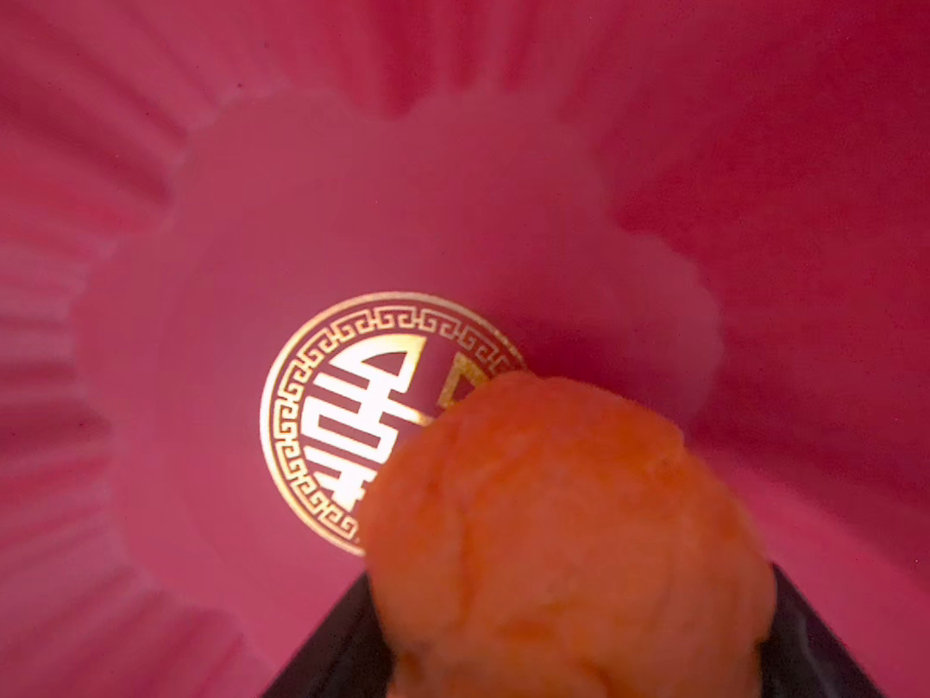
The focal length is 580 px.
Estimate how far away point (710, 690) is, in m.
0.073
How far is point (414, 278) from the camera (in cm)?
11.6
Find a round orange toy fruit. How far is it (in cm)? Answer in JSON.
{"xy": [572, 577], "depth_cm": 7.2}
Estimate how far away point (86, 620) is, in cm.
12.3
